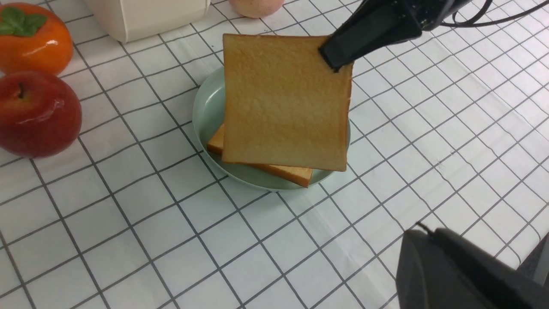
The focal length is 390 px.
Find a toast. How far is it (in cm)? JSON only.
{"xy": [286, 93], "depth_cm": 32.7}
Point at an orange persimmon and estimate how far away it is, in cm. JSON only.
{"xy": [35, 35], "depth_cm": 39.6}
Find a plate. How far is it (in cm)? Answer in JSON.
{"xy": [208, 110], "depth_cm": 45.5}
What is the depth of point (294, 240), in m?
0.40
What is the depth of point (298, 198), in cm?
42.7
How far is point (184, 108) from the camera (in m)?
0.46
